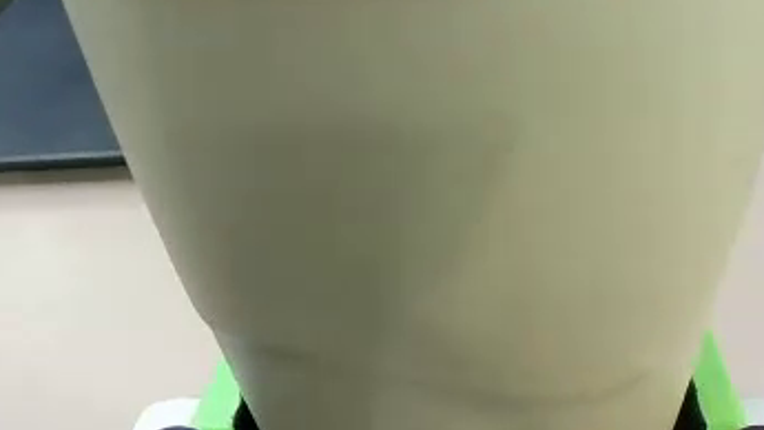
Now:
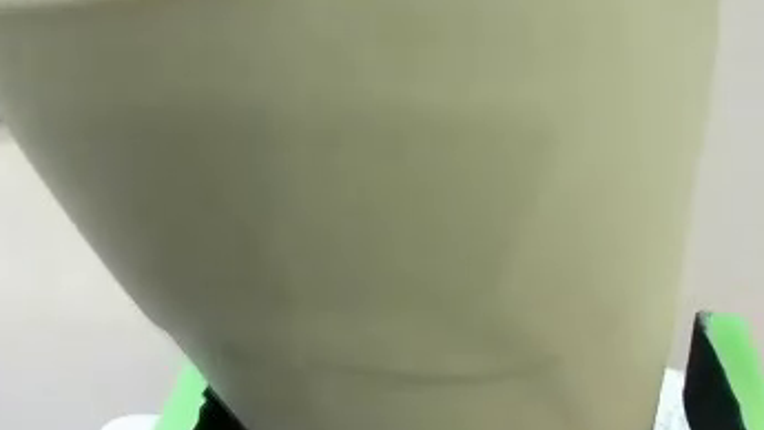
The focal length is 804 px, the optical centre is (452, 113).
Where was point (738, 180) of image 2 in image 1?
[735, 315]
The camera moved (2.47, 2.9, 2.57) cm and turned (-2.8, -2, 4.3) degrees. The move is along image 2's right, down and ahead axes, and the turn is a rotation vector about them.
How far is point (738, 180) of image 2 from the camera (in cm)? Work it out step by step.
Match in image 1: (735, 315)
Lens distortion: too large to triangulate
Depth ≈ 23.9 cm
